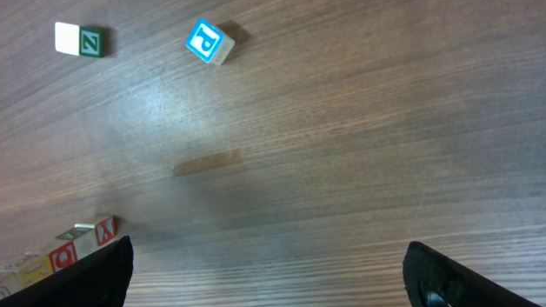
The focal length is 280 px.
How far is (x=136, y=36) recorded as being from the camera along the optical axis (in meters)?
0.303

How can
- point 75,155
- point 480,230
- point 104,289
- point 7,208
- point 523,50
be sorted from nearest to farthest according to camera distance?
point 104,289, point 523,50, point 480,230, point 75,155, point 7,208

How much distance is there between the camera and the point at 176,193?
0.333 meters

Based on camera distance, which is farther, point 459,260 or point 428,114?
point 459,260

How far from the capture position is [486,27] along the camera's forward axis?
23.2cm

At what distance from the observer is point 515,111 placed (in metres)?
0.241

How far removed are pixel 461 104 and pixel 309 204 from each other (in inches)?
6.59

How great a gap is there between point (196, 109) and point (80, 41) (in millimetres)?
138

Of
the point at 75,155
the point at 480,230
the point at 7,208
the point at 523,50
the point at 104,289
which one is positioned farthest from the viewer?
the point at 7,208

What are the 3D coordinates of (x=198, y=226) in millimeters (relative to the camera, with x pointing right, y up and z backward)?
(-89, -87, -336)

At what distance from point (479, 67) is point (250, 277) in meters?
0.314

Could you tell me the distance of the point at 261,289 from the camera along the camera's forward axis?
0.334 metres

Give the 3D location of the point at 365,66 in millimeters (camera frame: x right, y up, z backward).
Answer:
(85, 80, -259)

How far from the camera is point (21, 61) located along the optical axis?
343mm

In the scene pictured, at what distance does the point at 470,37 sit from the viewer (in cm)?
23.6

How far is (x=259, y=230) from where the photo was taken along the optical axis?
31.8cm

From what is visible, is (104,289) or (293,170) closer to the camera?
(104,289)

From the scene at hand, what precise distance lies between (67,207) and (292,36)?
368mm

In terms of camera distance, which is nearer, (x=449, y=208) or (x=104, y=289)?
(x=104, y=289)

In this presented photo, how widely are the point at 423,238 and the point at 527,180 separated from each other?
101mm

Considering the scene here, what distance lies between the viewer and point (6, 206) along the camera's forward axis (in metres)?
0.403

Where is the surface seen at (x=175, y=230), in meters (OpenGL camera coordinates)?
(-0.120, -0.094, -0.344)

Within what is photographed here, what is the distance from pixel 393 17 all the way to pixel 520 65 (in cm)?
11.0
